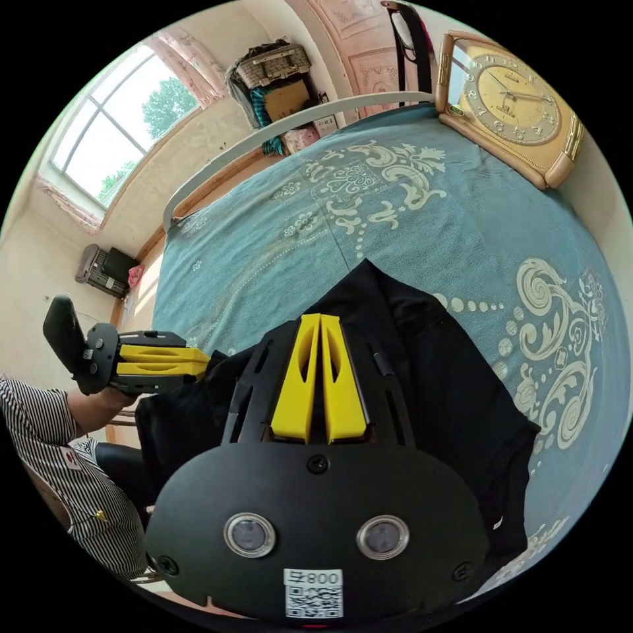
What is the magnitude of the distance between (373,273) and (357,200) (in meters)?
0.157

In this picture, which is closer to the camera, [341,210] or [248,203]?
[341,210]

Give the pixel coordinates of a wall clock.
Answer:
[521,112]

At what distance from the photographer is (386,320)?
182mm

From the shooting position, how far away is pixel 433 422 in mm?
145

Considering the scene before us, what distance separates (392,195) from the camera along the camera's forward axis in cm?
24.7

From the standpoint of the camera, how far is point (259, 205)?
0.347 metres

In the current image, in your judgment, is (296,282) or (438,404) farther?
(296,282)

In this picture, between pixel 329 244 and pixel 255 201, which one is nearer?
pixel 329 244

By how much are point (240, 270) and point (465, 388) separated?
0.362 meters

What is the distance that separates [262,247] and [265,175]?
0.273m

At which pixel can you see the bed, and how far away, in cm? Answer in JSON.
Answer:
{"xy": [422, 217], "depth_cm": 21.8}

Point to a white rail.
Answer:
[285,120]

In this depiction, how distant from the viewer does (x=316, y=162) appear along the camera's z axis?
337mm

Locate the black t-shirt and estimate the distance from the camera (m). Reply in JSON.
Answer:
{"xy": [455, 395], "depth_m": 0.144}

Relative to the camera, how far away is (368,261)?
215 millimetres

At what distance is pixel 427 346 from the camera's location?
0.165m

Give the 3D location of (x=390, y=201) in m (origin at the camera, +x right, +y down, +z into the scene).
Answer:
(0.117, -0.192, 0.245)

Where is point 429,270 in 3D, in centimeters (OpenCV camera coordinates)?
(13.7, -6.2, 19.5)

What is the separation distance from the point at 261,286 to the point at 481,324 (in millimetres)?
298

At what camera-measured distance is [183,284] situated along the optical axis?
358 millimetres
